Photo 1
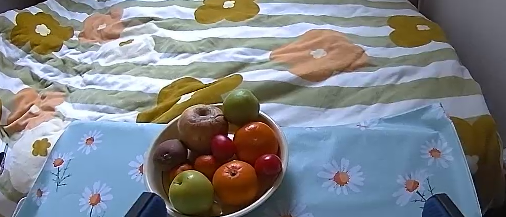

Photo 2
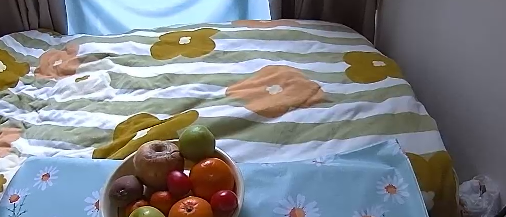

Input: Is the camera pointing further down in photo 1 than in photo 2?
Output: yes
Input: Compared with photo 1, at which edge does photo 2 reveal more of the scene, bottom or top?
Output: top
